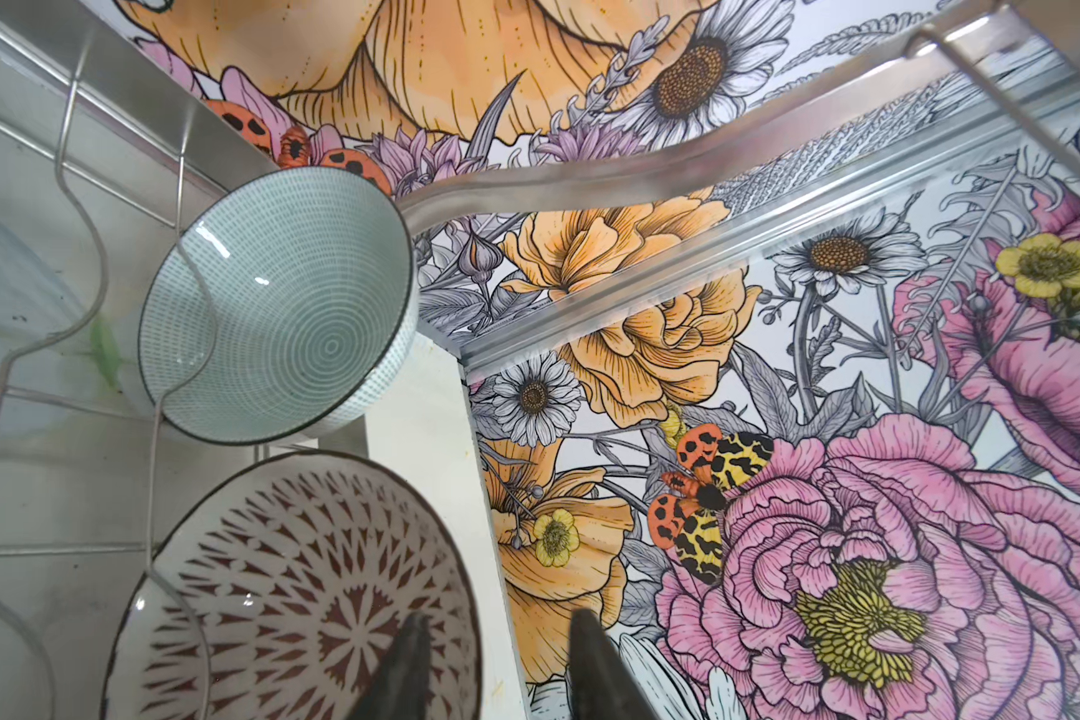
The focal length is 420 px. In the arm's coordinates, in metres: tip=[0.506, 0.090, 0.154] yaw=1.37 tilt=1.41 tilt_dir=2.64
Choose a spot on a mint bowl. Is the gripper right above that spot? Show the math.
Mint bowl: pixel (282, 302)
Going straight down, the gripper lands at: (177, 692)
Error right in the picture ≈ -0.041 m, ignoring height (the point only appears right of the landing spot because of the viewpoint)
Error up in the picture ≈ 0.125 m
Picture right, in the arm's axes = (cos(yaw), sin(yaw)) = (cos(1.37), sin(1.37)) = (0.199, 0.980)
Picture up, in the arm's axes = (-sin(yaw), cos(yaw)) = (-0.980, 0.199)
Move = error right × picture right + error up × picture up = -0.041 × (0.199, 0.980) + 0.125 × (-0.980, 0.199) = (-0.131, -0.015) m
Goal = tip + move = (0.506, 0.090) + (-0.131, -0.015) = (0.375, 0.075) m
Distance to move = √((-0.131)² + (-0.015)²) = 0.132 m
Lined up (within 0.02 m)? 0.132 ≥ 0.02, so no
